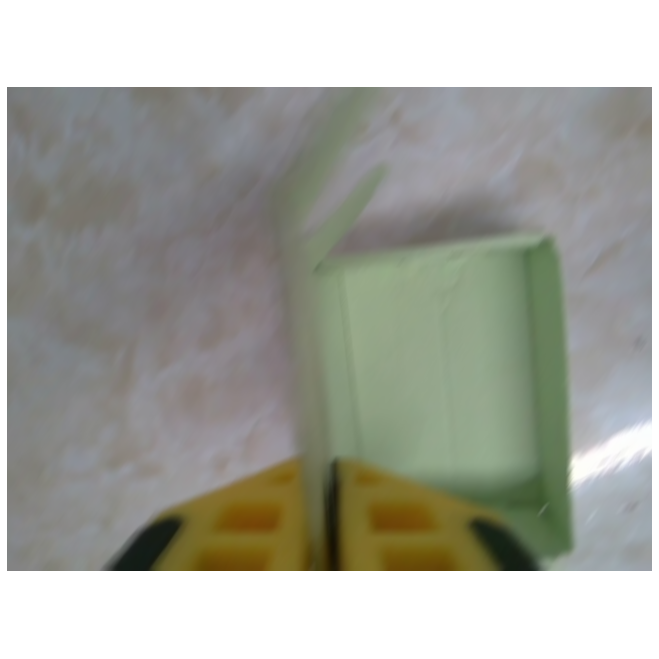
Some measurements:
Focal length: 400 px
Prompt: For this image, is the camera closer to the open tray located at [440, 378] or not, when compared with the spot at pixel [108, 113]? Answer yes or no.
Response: Yes.

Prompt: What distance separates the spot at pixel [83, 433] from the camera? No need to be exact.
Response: Maybe 0.30 metres.

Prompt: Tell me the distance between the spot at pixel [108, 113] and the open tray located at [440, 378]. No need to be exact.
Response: Roughly 0.28 metres in a straight line.

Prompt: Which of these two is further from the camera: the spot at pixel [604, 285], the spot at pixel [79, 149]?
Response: The spot at pixel [79, 149].

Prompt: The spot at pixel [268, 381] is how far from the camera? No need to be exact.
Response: It's 0.25 metres away.

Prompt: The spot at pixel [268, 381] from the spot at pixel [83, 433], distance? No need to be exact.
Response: Around 0.17 metres.

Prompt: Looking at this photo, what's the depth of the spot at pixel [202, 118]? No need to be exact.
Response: Estimated at 0.25 metres.

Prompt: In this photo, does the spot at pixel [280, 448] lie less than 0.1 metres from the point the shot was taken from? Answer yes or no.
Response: No.

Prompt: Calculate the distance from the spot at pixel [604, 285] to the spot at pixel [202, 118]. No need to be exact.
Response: Somewhere around 0.25 metres.

